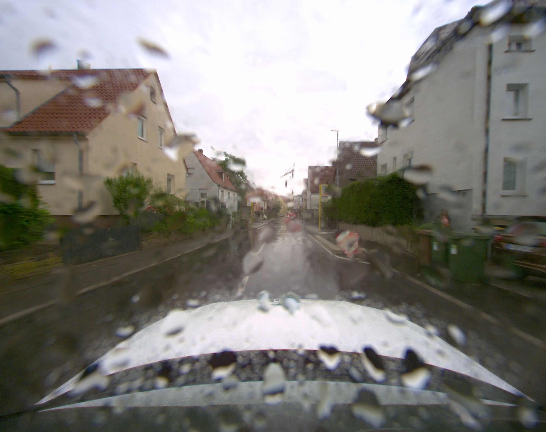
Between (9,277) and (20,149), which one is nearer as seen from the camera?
(9,277)

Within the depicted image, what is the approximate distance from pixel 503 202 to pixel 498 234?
389 cm

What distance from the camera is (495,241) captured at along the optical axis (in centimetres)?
526

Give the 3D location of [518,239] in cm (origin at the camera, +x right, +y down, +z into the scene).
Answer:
(530, 50, 469)

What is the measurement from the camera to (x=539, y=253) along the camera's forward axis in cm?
427

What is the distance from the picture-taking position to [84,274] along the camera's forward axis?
5562mm

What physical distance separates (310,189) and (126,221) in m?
32.7

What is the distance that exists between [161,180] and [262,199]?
5345 cm

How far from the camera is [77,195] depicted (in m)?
8.94

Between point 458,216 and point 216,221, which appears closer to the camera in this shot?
point 458,216

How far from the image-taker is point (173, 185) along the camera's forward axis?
51.0ft

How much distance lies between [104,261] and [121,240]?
133 centimetres

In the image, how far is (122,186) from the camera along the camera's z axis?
9545mm

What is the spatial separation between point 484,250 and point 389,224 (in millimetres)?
4603

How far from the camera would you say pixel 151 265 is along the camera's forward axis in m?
6.88

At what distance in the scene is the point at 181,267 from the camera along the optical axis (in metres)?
12.2

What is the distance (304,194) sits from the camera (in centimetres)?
5352

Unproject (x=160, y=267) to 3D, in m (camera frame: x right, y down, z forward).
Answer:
(-5.21, 2.37, 10.39)

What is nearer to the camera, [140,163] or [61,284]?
[61,284]

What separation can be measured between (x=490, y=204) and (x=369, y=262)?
5.12 m

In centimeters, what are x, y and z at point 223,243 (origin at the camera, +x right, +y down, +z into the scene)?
(-455, 250, 2038)

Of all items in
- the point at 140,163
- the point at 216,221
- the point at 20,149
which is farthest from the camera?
the point at 216,221

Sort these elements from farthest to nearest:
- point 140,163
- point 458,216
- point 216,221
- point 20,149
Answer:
point 216,221, point 140,163, point 20,149, point 458,216
